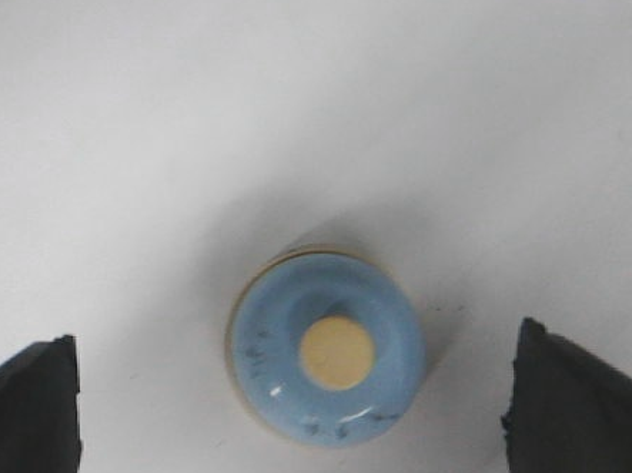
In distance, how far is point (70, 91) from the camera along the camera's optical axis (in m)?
0.223

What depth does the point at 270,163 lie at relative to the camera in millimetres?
226

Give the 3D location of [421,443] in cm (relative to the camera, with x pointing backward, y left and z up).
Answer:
(-22.3, -3.3, -6.5)

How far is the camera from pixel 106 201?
221mm

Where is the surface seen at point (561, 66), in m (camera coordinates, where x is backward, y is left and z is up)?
(-0.235, -0.081, 0.057)

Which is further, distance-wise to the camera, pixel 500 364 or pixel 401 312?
pixel 500 364

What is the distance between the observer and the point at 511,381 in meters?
0.227

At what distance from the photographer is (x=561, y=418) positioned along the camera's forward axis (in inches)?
3.80

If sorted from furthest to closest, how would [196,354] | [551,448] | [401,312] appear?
[196,354], [401,312], [551,448]

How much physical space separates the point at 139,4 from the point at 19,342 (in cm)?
11.5

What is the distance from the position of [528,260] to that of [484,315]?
2.3 centimetres

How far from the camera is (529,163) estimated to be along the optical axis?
0.232 metres

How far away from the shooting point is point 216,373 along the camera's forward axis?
0.723 feet

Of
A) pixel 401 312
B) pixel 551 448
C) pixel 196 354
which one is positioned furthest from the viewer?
pixel 196 354

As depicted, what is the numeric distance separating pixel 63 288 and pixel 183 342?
4.1 centimetres

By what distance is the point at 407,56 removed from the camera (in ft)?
0.760

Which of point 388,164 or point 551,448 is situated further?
point 388,164

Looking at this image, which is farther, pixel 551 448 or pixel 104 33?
pixel 104 33

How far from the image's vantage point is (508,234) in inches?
9.06

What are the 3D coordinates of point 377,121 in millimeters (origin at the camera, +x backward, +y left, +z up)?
(-229, -20, 38)

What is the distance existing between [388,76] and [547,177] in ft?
0.202

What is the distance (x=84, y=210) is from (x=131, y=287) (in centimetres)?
2.9

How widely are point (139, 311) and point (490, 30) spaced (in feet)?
0.482
